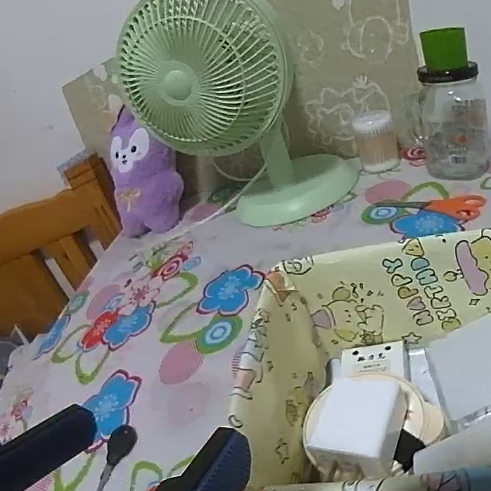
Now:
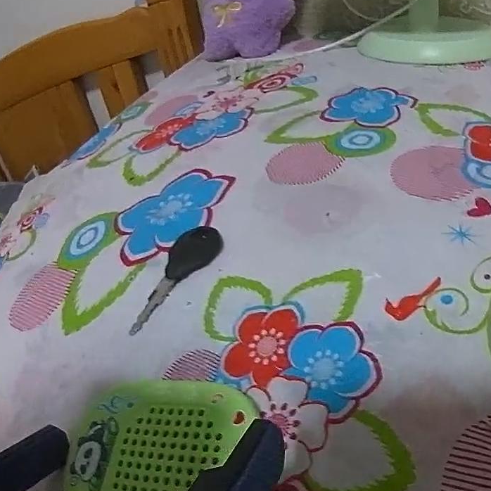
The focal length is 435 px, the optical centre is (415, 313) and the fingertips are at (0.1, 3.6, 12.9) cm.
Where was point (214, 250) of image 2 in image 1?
[132, 442]
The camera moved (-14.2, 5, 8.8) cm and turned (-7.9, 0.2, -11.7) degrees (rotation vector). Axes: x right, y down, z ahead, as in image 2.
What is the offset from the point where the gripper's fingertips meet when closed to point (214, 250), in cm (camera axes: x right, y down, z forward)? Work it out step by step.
Match in image 1: (132, 442)
Lens distortion: too large to triangulate
Depth ≈ 21.0 cm
Right of the camera ≈ -10.6 cm
Down from the camera ≈ -3.3 cm
Offset = (right, down, depth) - fingertips = (-10.6, -3.3, 21.0) - (0.1, 3.6, 12.9) = (-10.7, -6.9, 8.1) cm
Between the fingers? no
